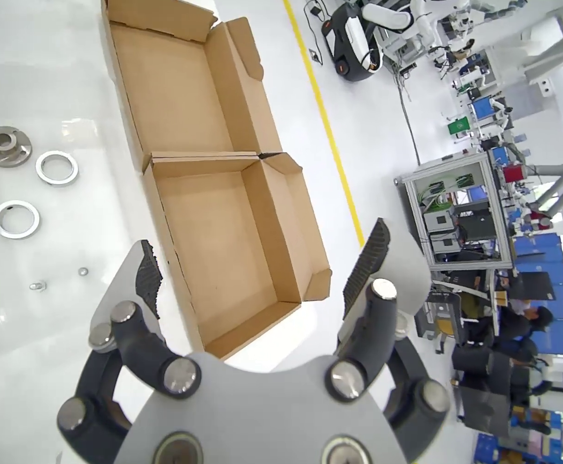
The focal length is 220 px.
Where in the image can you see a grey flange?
(7, 145)

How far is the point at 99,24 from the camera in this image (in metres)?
0.329

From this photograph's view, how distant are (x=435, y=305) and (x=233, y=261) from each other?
277.3 centimetres

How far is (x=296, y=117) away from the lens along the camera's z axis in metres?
1.760

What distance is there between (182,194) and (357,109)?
263.8 cm

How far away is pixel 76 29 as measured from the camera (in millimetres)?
306

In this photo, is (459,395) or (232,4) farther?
(459,395)

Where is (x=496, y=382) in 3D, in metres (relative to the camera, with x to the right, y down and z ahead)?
(2.815, 1.970, 2.817)

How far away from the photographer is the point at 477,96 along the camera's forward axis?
5.228 m

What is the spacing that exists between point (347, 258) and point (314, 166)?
32.24 inches

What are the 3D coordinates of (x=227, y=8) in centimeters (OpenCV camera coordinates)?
(-38.7, -160.1, 144.7)

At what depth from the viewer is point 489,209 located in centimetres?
255.3

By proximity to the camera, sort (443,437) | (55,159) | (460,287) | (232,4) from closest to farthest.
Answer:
(55,159) → (232,4) → (460,287) → (443,437)

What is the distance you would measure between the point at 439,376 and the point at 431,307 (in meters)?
1.190

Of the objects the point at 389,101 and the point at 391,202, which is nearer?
the point at 391,202

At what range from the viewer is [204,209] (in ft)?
1.379

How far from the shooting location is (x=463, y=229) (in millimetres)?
2815

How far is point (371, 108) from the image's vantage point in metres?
2.676
